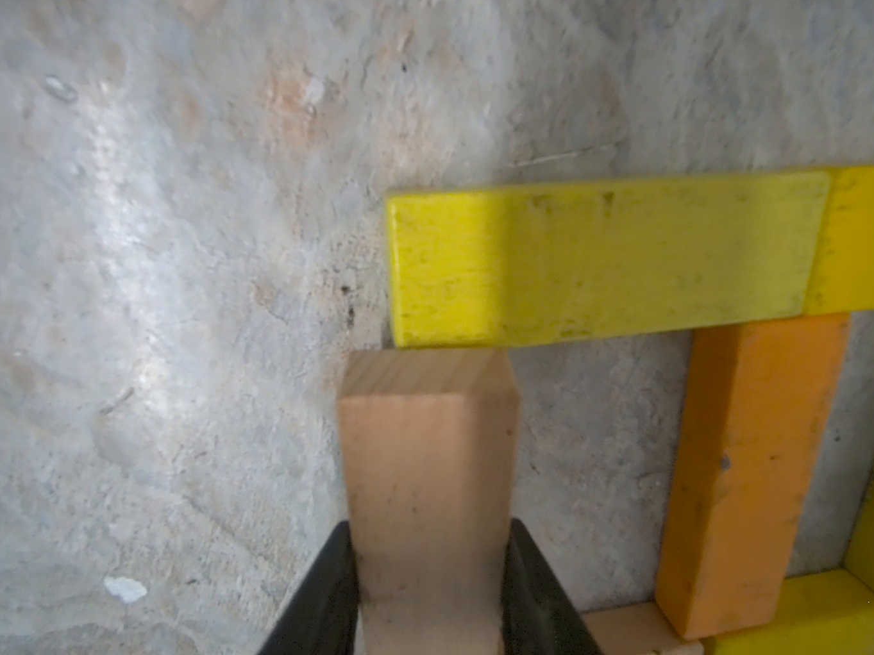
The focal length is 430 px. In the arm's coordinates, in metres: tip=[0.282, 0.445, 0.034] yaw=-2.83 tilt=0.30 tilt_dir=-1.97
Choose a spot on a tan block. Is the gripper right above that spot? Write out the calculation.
Tan block: at (425, 458)
Where the gripper would land: (424, 539)
Gap right in the image ~ -0.002 m
Gap up in the image ~ 0.027 m
Image right, in the arm's axes = (cos(yaw), sin(yaw)) = (cos(-2.83), sin(-2.83)) = (-0.952, -0.307)
Image up, in the arm's axes = (-sin(yaw), cos(yaw)) = (0.307, -0.952)
Move = gap right * image right + gap up * image up = -0.002 * (-0.952, -0.307) + 0.027 * (0.307, -0.952) = (0.010, -0.025) m
Target = tip + move = (0.282, 0.445) + (0.010, -0.025) = (0.292, 0.420) m
Distance to move = sqrt(0.010**2 + (-0.025)**2) = 0.027 m
Lined up (within 0.02 m)? 0.027 >= 0.02, so no
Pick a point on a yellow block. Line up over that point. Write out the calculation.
Yellow block: at (599, 257)
Where the gripper would land: (424, 539)
Gap right in the image ~ 0.035 m
Gap up in the image ~ 0.058 m
Image right, in the arm's axes = (cos(yaw), sin(yaw)) = (cos(-2.83), sin(-2.83)) = (-0.952, -0.307)
Image up, in the arm's axes = (-sin(yaw), cos(yaw)) = (0.307, -0.952)
Move = gap right * image right + gap up * image up = 0.035 * (-0.952, -0.307) + 0.058 * (0.307, -0.952) = (-0.016, -0.066) m
Target = tip + move = (0.282, 0.445) + (-0.016, -0.066) = (0.266, 0.379) m
Distance to move = sqrt((-0.016)**2 + (-0.066)**2) = 0.068 m
Lined up already (within 0.02 m)? 0.068 >= 0.02, so no
